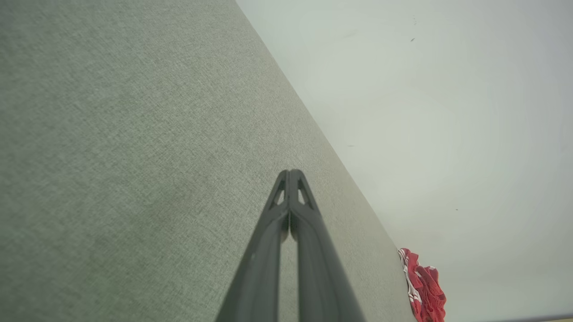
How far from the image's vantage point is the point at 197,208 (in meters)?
0.173

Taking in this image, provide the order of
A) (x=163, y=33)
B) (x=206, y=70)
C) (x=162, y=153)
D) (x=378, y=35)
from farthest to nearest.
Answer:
1. (x=378, y=35)
2. (x=206, y=70)
3. (x=163, y=33)
4. (x=162, y=153)

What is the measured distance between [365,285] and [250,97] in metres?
0.360

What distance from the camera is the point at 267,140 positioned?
11.76 inches

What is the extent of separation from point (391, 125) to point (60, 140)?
0.680m

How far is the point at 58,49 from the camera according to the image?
0.134m

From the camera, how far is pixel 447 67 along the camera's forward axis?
525 millimetres

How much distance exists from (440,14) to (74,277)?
715mm

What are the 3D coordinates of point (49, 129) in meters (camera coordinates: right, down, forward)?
(-0.138, -0.024, 0.118)

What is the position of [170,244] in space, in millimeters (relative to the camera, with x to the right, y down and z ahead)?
(-81, 52, 148)

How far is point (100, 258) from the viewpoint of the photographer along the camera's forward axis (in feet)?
0.389

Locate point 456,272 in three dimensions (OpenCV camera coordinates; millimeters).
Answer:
(731, 442, 906)

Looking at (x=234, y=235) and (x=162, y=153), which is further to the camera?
(x=234, y=235)

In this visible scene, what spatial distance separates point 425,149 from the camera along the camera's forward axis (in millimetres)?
648

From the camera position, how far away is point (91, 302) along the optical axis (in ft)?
0.360

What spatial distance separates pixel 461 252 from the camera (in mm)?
842

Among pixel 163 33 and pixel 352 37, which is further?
pixel 352 37

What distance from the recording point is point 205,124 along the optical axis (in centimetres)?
21.3

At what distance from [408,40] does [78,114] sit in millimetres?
633

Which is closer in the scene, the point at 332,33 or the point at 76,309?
the point at 76,309

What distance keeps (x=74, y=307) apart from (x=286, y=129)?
0.318 meters

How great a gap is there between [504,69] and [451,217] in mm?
493

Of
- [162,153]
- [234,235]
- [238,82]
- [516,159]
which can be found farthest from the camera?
[516,159]
